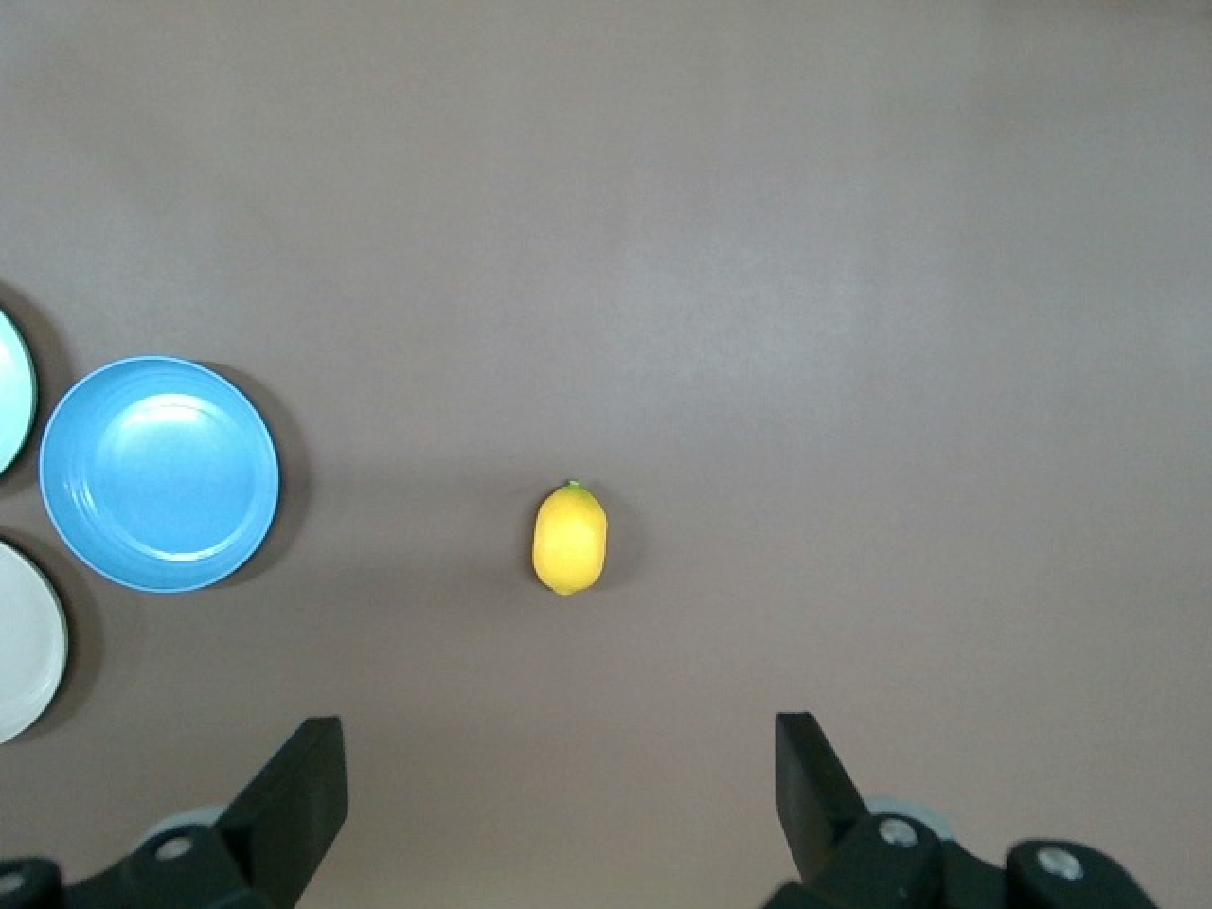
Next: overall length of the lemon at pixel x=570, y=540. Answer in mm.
93 millimetres.
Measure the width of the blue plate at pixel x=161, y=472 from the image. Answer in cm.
About 20.2 centimetres across.
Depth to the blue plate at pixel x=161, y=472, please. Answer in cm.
Somewhere near 61.8 centimetres.
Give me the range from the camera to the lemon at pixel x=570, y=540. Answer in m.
About 0.566 metres from the camera.
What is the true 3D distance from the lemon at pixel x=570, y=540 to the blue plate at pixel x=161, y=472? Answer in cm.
Somewhere around 35.9 centimetres.
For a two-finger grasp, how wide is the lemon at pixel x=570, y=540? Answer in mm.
58 millimetres, roughly.
